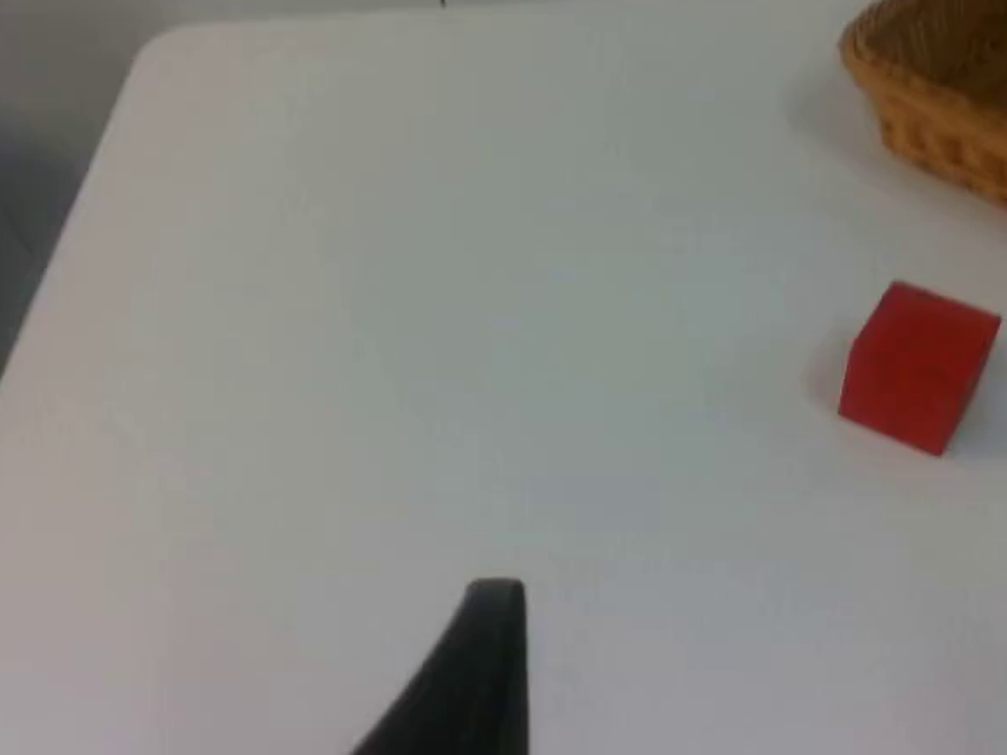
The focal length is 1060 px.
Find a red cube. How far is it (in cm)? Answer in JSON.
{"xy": [920, 350], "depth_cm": 46.0}
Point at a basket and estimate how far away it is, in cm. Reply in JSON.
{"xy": [978, 63], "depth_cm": 65.3}
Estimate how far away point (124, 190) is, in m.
0.651
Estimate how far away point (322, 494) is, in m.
0.490
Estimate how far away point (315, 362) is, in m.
0.546
